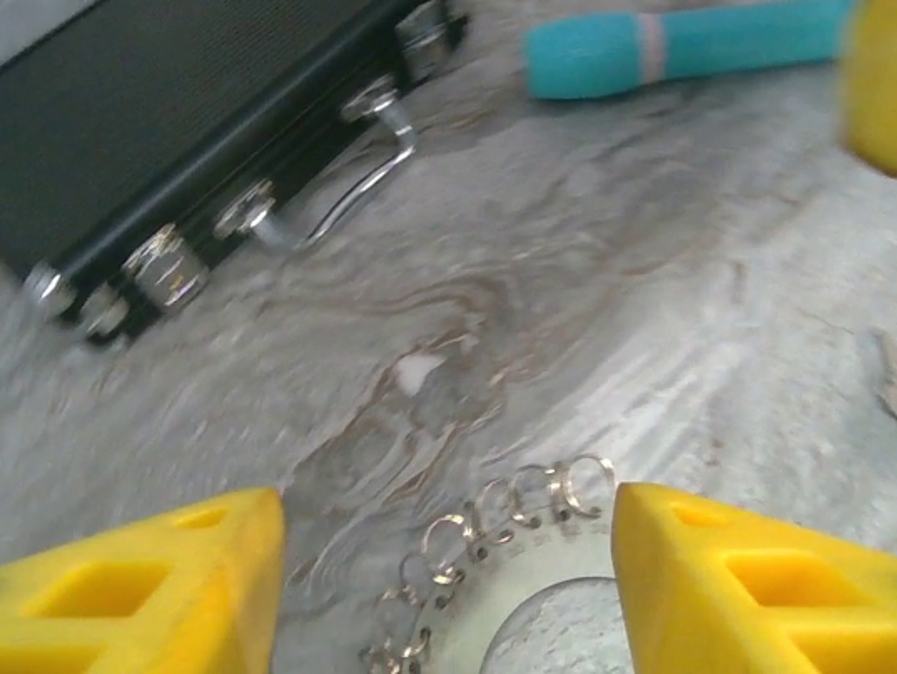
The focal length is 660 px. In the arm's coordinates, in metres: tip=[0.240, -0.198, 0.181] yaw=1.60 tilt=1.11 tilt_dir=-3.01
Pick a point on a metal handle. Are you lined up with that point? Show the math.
Metal handle: pixel (251, 214)
Going straight down, the gripper lands at: (546, 668)
Offset right in the picture: about -0.128 m
Offset up in the picture: about 0.201 m
Picture right, in the arm's axes = (cos(yaw), sin(yaw)) = (cos(1.60), sin(1.60)) = (-0.029, 1.000)
Picture up, in the arm's axes = (-sin(yaw), cos(yaw)) = (-1.000, -0.029)
Move = offset right * picture right + offset up * picture up = -0.128 * (-0.029, 1.000) + 0.201 * (-1.000, -0.029) = (-0.197, -0.134) m
New position = tip + move = (0.240, -0.198) + (-0.197, -0.134) = (0.043, -0.332) m
Distance to move = sqrt((-0.197)^2 + (-0.134)^2) = 0.238 m
Lined up (within 0.02 m)? 0.238 >= 0.02, so no
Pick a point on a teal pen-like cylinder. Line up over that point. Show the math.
Teal pen-like cylinder: pixel (600, 56)
Going straight down, the gripper lands at: (546, 668)
Offset right in the picture: about 0.058 m
Offset up in the picture: about 0.270 m
Picture right, in the arm's axes = (cos(yaw), sin(yaw)) = (cos(1.60), sin(1.60)) = (-0.029, 1.000)
Picture up, in the arm's axes = (-sin(yaw), cos(yaw)) = (-1.000, -0.029)
Move = offset right * picture right + offset up * picture up = 0.058 * (-0.029, 1.000) + 0.270 * (-1.000, -0.029) = (-0.272, 0.050) m
New position = tip + move = (0.240, -0.198) + (-0.272, 0.050) = (-0.032, -0.148) m
Distance to move = sqrt((-0.272)^2 + 0.050^2) = 0.277 m
Already lined up (within 0.02 m)? 0.277 >= 0.02, so no
